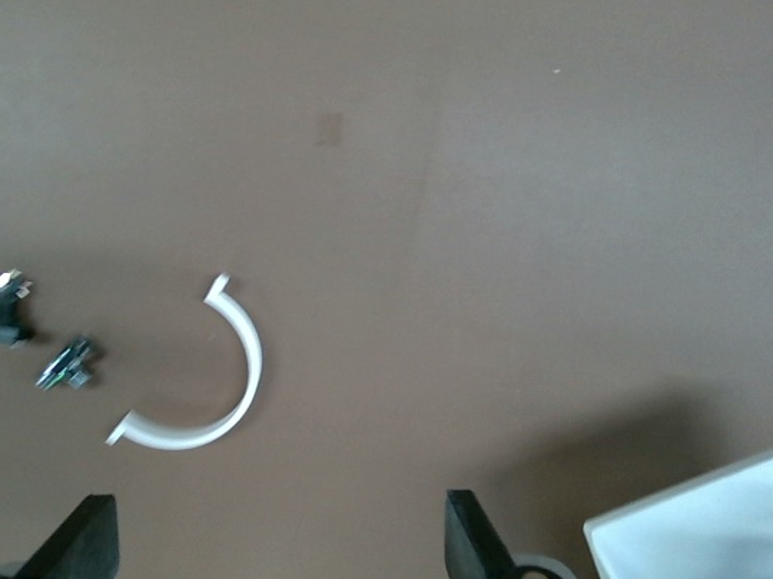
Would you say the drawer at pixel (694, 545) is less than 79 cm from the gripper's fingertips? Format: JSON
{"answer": true}
